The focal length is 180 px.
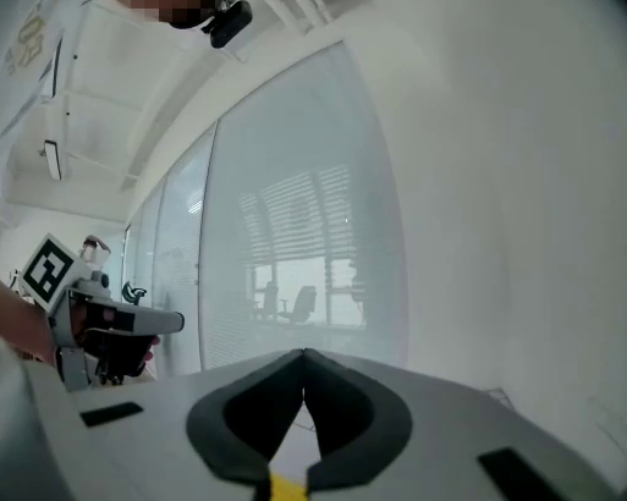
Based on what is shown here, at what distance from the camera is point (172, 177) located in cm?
148.0

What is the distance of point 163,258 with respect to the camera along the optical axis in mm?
1342

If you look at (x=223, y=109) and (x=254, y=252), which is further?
(x=223, y=109)

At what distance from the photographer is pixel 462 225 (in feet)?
1.340

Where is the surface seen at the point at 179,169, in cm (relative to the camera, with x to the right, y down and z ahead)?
(-125.9, -79.1, 142.8)

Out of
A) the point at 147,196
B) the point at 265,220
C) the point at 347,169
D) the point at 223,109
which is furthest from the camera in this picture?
the point at 147,196

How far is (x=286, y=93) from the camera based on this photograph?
2.726 ft

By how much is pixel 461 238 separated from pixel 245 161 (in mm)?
992

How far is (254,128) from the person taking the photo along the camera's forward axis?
0.906 metres

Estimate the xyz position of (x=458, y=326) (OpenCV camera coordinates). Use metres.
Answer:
(0.371, 0.187, 0.378)

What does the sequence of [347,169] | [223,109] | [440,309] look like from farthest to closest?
[223,109]
[347,169]
[440,309]

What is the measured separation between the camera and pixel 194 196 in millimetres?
1144

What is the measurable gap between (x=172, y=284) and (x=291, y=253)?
113.7 cm

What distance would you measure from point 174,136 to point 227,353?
101.12 inches

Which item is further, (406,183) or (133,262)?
(133,262)

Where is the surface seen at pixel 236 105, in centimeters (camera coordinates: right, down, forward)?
(-53.6, -105.2, 107.5)

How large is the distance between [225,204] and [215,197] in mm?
137

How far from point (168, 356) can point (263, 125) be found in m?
1.879

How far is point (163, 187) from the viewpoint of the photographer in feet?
5.310

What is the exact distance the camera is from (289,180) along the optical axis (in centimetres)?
72.8

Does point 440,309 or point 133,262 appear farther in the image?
point 133,262

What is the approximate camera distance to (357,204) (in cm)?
57.9

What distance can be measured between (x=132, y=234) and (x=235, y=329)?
10.297ft
